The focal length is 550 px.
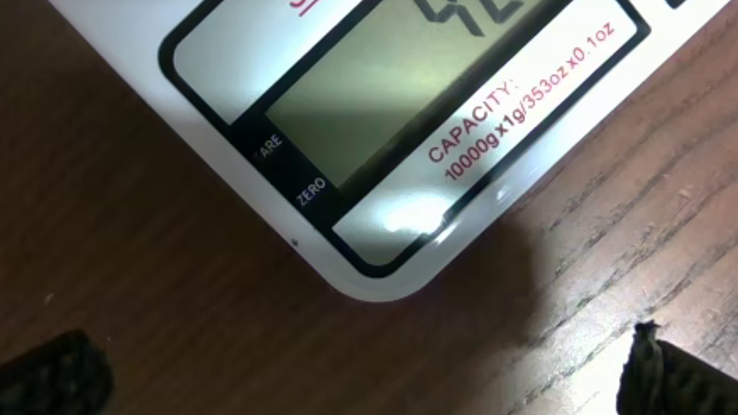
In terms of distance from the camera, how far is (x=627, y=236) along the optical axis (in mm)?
118

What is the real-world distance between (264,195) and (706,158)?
9.3 centimetres

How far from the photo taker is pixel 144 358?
0.118 meters

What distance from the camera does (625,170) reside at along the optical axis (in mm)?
117

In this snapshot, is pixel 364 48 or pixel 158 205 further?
pixel 158 205

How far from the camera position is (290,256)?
4.59 inches

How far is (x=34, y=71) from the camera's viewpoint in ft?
0.362

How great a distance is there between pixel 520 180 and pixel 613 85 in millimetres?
24

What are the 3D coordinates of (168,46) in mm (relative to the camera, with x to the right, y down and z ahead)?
(-33, -26, 89)

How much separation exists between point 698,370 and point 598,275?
39 millimetres

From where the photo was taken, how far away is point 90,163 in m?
0.113

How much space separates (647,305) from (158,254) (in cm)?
10.5

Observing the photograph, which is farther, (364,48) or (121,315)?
(121,315)

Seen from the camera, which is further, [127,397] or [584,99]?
[127,397]

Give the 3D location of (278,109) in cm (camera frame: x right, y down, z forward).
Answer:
(-1.5, -1.7, 9.3)

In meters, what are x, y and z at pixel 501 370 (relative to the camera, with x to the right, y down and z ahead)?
(0.029, 0.035, 0.121)

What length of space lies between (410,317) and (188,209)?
5.2 centimetres

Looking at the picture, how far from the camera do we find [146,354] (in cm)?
11.8

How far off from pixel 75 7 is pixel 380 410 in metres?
0.097

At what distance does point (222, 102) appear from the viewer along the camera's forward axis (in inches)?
3.60

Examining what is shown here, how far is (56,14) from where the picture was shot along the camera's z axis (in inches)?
4.30
